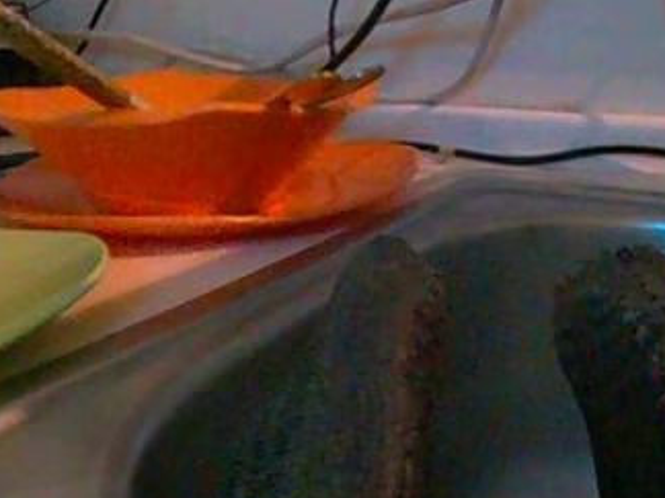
- the orange plate @ x=210, y=189 observed depth: 37.5cm
- point x=483, y=7 observed depth: 48.8cm
- point x=310, y=277 z distance from camera: 32.7cm
- depth to point x=95, y=365: 24.9cm
- line length point x=95, y=365 to the orange plate @ x=210, y=189: 14.1cm
- point x=191, y=439 distance from lens: 23.2cm
- farther item, point x=655, y=466 vs point x=304, y=121: point x=304, y=121
